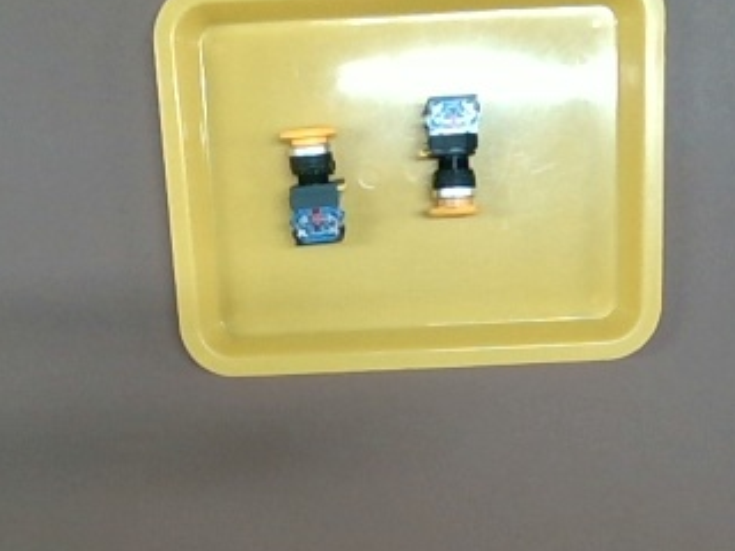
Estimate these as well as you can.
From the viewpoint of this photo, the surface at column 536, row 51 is 61.6 cm away.
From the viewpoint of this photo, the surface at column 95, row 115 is 63.0 cm away.
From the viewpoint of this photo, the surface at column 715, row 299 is 63.1 cm away.
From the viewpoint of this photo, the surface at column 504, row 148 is 62.4 cm away.
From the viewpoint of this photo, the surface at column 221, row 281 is 64.2 cm away.
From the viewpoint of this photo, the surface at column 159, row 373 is 65.0 cm away.
